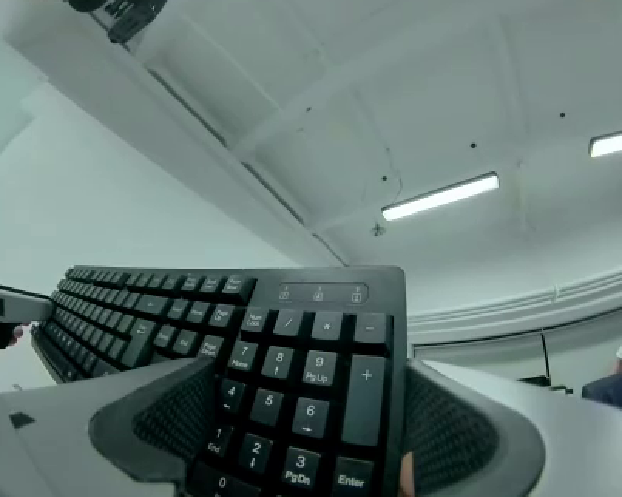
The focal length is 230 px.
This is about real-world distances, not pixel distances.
how far is it the spot at pixel [490, 196] to the spot at pixel [388, 218] approx. 1.53 meters
Let me know the depth of the spot at pixel [391, 116]. approx. 2.12 meters
Tell me the distance between the camera and the spot at pixel [145, 224]. approx. 1.52 meters
how far is it the spot at pixel [419, 45] to the spot at pixel [519, 304] approx. 2.86 meters
